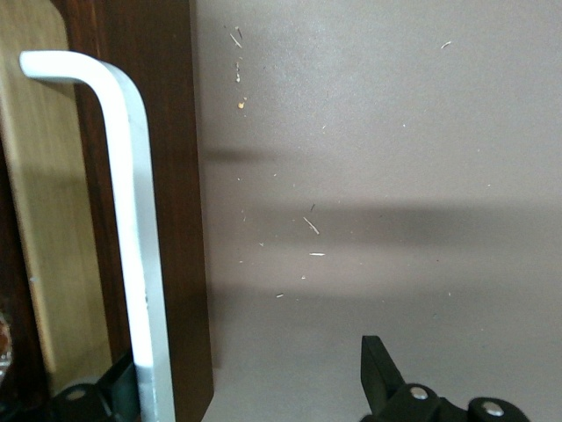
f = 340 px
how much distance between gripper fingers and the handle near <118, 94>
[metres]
0.123 metres.
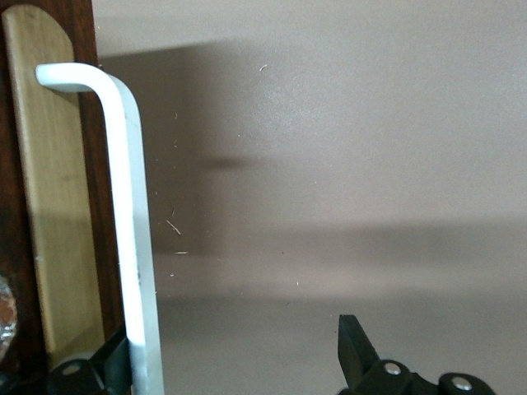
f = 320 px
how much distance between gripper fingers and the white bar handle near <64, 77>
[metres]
0.134 metres.
